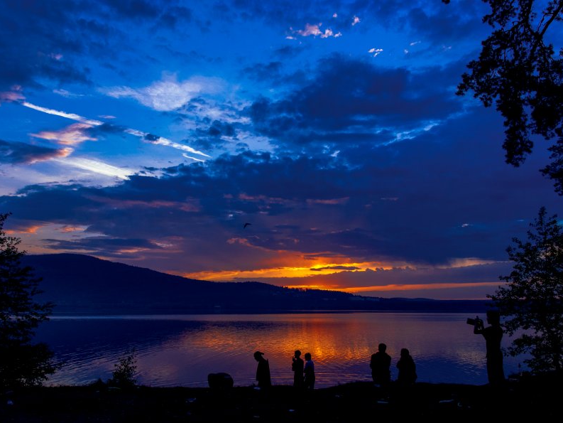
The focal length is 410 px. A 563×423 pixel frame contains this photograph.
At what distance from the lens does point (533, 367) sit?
28.1 meters

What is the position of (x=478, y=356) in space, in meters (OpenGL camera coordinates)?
(36.17, -26.55, -74.32)

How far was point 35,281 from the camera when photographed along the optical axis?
24.2 meters

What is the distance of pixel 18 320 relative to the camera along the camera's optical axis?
24065mm

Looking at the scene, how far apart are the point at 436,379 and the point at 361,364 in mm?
16358

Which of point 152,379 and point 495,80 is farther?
point 152,379

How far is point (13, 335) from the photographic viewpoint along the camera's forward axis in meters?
23.6

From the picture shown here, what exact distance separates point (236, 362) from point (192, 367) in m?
8.25

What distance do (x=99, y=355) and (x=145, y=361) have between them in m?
11.3

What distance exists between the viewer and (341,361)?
71.5 m

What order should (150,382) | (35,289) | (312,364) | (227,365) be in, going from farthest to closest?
(227,365)
(150,382)
(35,289)
(312,364)

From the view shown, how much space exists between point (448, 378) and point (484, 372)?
25.1ft

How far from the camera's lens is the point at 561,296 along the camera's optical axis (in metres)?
27.6

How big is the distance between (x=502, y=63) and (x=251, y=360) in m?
67.9

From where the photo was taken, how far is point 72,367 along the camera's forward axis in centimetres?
6488

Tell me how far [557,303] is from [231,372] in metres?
46.3

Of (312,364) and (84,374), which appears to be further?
(84,374)

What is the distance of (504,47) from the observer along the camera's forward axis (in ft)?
41.6

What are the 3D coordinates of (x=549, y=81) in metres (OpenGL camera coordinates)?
(8.55, 4.14, -12.93)

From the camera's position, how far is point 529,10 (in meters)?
11.8

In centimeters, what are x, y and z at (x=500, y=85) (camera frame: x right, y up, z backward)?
(708, 406, -1309)

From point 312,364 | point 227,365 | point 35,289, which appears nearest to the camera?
point 312,364

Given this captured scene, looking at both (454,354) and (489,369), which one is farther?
(454,354)
